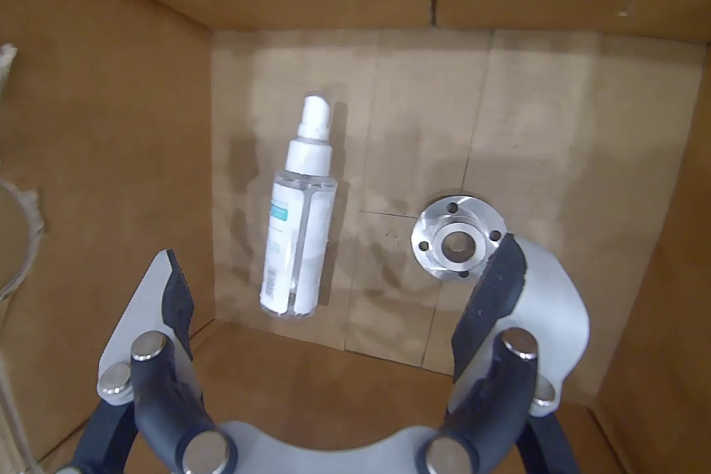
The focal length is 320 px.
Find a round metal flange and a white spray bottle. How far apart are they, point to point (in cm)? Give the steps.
Round metal flange: pixel (457, 233), depth ≈ 19.5 cm
White spray bottle: pixel (303, 191), depth ≈ 17.8 cm
Gap in the image plane ≈ 9.5 cm
Depth gap = 19.5 - 17.8 = 1.7 cm
Straight-line distance = √(gap in the image plane² + depth gap²) = √(9.5² + 1.7²) = 9.7 cm
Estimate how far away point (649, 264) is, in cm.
17.2
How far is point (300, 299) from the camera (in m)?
0.20
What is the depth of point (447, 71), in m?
0.18
